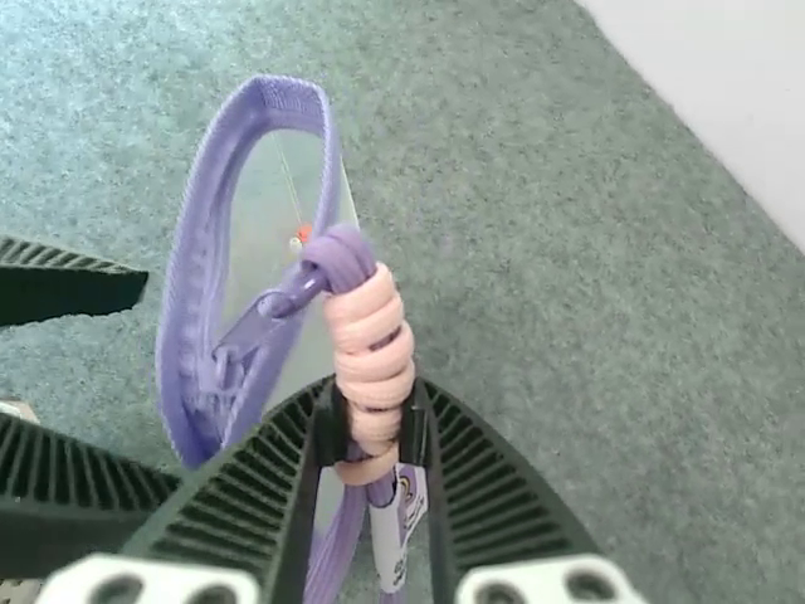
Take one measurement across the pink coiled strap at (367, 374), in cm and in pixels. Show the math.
True size ≈ 1.6 cm
Edges: (336, 377), (415, 370)
Size in pixels = sqrt((415 - 336)^2 + (377 - 370)^2) = 79 px
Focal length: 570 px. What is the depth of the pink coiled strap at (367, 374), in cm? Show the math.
Depth = focal length * true size / size in pixels = 570 * 1.6 / 79 = 11.5 cm
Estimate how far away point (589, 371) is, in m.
0.38
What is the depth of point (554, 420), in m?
0.36
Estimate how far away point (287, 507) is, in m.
0.09
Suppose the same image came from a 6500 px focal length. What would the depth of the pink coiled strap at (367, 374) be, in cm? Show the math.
Depth = focal length * true size / size in pixels = 6500 * 1.6 / 79 = 131.6 cm
